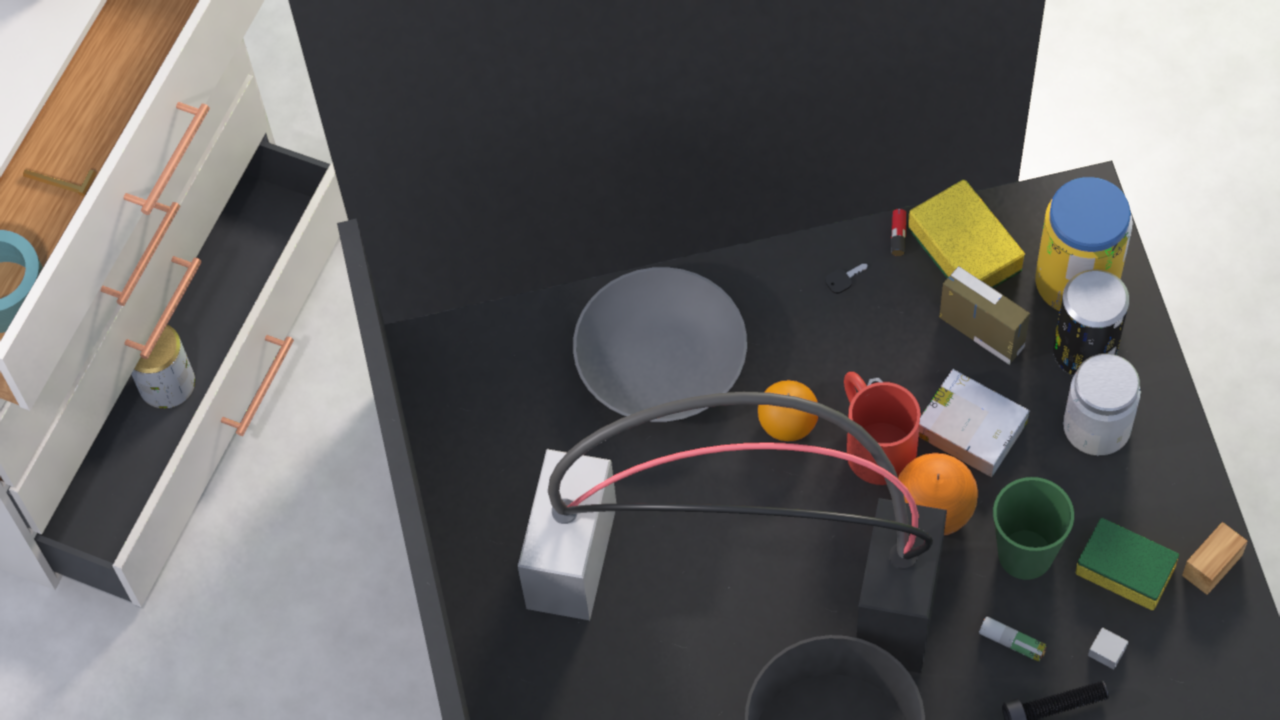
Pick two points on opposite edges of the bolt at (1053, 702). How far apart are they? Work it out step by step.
Actual size ~ 10.6 cm
Opposite edges: (1003, 714), (1107, 691)
Apparent size = sqrt((1107 - 1003)**2 + (714 - 691)**2) = 107 px
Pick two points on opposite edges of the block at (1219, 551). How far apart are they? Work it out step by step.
Actual size ~ 6.5 cm
Opposite edges: (1193, 582), (1236, 533)
Apparent size = sqrt((1236 - 1193)**2 + (582 - 533)**2) = 65 px
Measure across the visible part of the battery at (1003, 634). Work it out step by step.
Actual size ~ 6.6 cm
Opposite edges: (982, 624), (1043, 653)
Apparent size = sqrt((1043 - 982)**2 + (653 - 624)**2) = 68 px
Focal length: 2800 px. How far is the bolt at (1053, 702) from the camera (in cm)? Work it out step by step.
Distance from the camera = focal length * actual size / apparent size = 2800 * 10.6 / 107 = 277.4 cm
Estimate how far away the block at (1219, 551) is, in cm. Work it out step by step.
Distance from the camera = focal length * actual size / apparent size = 2800 * 6.5 / 65 = 280.0 cm
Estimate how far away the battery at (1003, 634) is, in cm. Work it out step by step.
Distance from the camera = focal length * actual size / apparent size = 2800 * 6.6 / 68 = 271.8 cm
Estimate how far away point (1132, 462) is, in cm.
285.7
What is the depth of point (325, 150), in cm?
384.0
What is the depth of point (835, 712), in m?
2.744
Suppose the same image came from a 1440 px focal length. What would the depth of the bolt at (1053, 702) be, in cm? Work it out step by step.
Distance from the camera = focal length * actual size / apparent size = 1440 * 10.6 / 107 = 142.7 cm
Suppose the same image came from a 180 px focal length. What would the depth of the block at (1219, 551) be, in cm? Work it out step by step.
Distance from the camera = focal length * actual size / apparent size = 180 * 6.5 / 65 = 18.0 cm
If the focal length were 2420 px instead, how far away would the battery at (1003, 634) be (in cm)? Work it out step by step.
Distance from the camera = focal length * actual size / apparent size = 2420 * 6.6 / 68 = 234.9 cm
